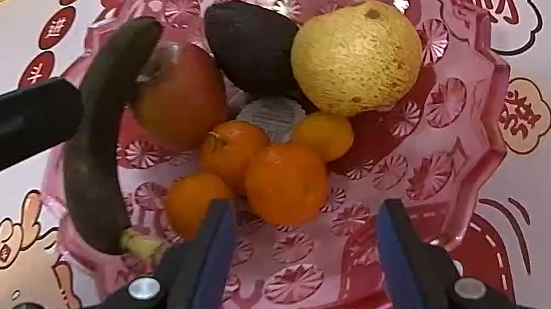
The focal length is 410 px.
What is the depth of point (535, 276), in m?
0.192
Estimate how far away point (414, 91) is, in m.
0.237
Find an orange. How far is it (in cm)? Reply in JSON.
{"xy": [286, 175], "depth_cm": 20.8}
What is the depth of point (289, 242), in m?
0.213
